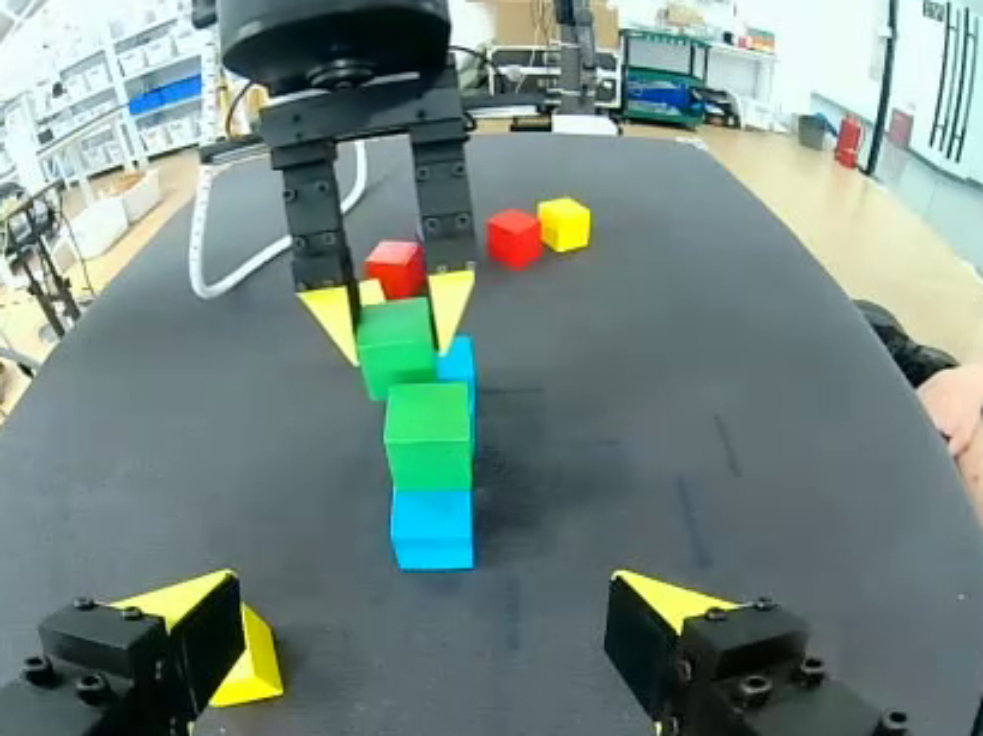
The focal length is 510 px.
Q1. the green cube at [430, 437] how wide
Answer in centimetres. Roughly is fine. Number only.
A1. 3

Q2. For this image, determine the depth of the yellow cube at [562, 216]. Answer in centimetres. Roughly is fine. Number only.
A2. 35

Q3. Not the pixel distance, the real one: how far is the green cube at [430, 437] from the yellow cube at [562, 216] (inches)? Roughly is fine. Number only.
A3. 10

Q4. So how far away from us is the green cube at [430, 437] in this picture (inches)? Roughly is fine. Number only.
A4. 7

